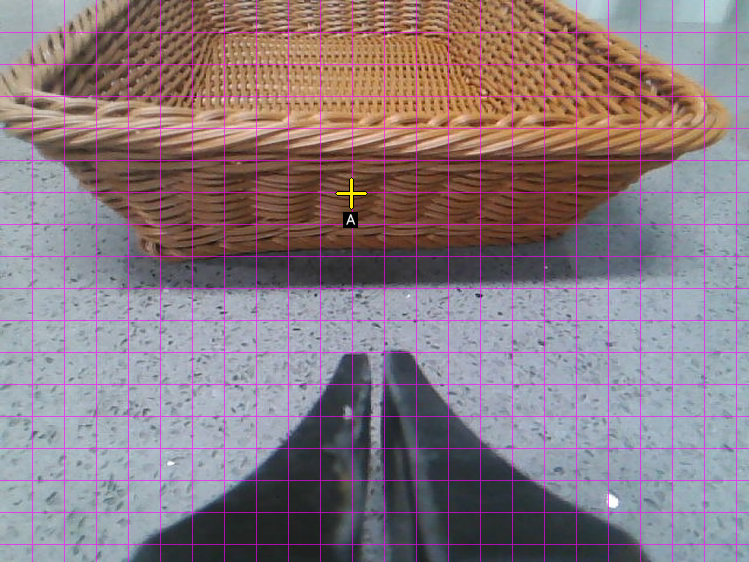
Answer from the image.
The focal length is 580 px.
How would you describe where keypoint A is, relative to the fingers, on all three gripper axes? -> 1 cm left, 2 cm up and 9 cm forward to get there.
